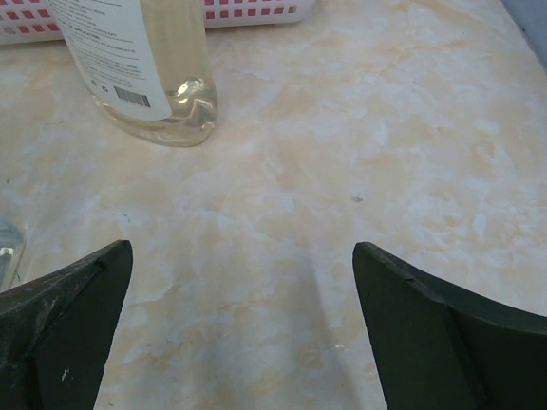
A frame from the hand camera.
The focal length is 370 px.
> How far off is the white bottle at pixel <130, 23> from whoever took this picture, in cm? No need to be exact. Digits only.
16
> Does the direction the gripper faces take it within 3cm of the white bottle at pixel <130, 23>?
Nope
